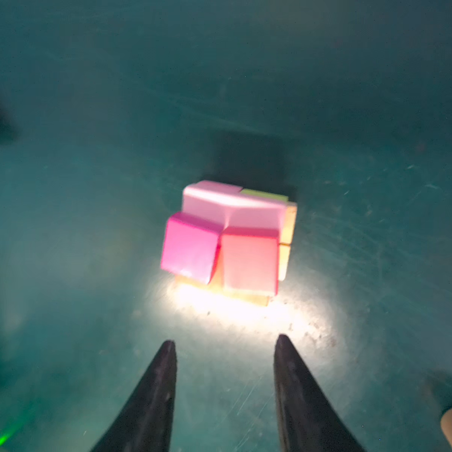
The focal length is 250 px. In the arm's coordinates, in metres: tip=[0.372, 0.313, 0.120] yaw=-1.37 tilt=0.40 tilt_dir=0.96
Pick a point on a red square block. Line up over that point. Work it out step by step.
Red square block: at (250, 247)
Spot straight below the gripper: (239, 291)
Gap right in the picture ≈ 0.006 m
Gap up in the picture ≈ 0.024 m
Picture right, in the arm's axes = (cos(yaw), sin(yaw)) = (cos(-1.37), sin(-1.37)) = (0.199, -0.980)
Picture up, in the arm's axes = (-sin(yaw), cos(yaw)) = (0.980, 0.199)
Move = gap right * picture right + gap up * picture up = 0.006 * (0.199, -0.980) + 0.024 * (0.980, 0.199) = (0.025, -0.001) m
New position = tip + move = (0.372, 0.313) + (0.025, -0.001) = (0.397, 0.312) m
Distance to move = sqrt(0.025^2 + (-0.001)^2) = 0.025 m
Lined up before moving (within 0.02 m)? 0.025 >= 0.02, so no
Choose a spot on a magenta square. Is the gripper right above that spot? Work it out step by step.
Magenta square: at (192, 234)
Spot straight below the gripper: (239, 291)
Gap right in the picture ≈ -0.027 m
Gap up in the picture ≈ 0.029 m
Picture right, in the arm's axes = (cos(yaw), sin(yaw)) = (cos(-1.37), sin(-1.37)) = (0.199, -0.980)
Picture up, in the arm's axes = (-sin(yaw), cos(yaw)) = (0.980, 0.199)
Move = gap right * picture right + gap up * picture up = -0.027 * (0.199, -0.980) + 0.029 * (0.980, 0.199) = (0.023, 0.032) m
New position = tip + move = (0.372, 0.313) + (0.023, 0.032) = (0.395, 0.345) m
Distance to move = sqrt(0.023^2 + 0.032^2) = 0.039 m
Lined up (within 0.02 m)? 0.039 >= 0.02, so no
